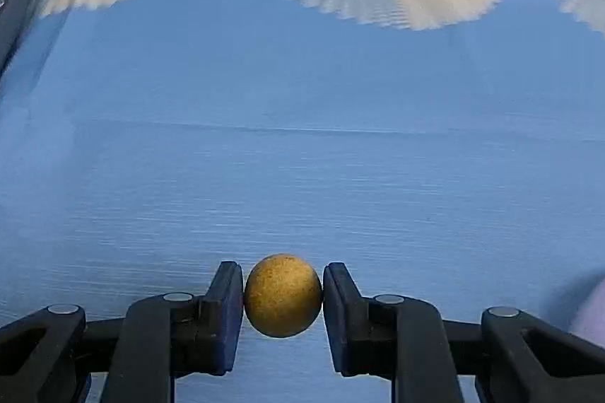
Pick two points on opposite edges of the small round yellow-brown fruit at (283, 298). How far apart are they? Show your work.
Actual size ≈ 2.4 cm
Edge pixels: (283, 254), (283, 338)
Size in the image = 338 - 254 = 84 px
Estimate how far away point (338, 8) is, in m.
0.417
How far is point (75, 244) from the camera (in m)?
0.264
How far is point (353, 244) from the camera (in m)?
0.287
